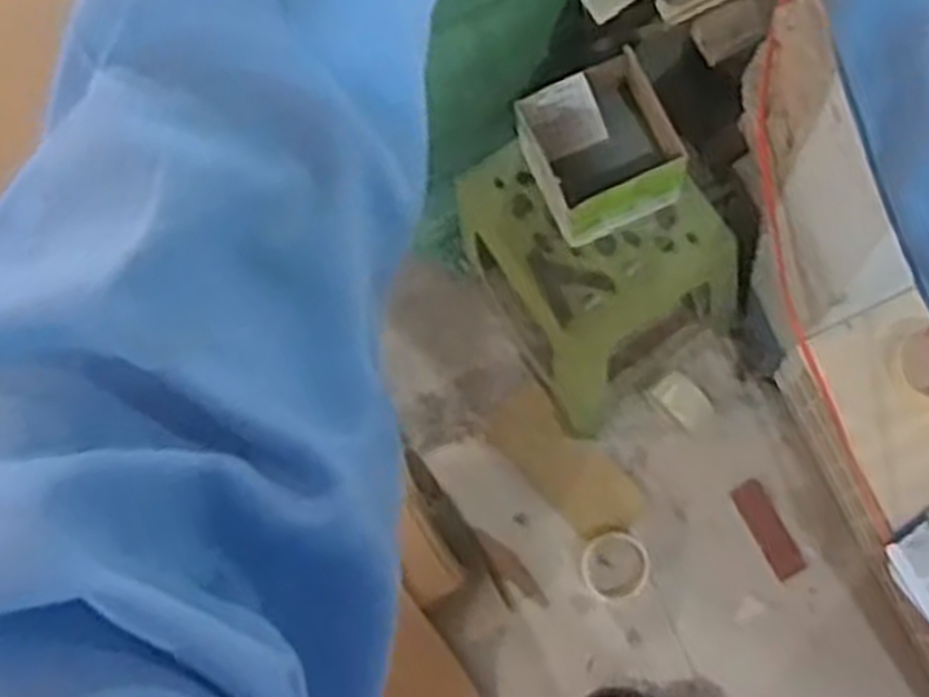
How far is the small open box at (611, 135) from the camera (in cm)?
126.4
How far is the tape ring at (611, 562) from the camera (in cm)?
149.1
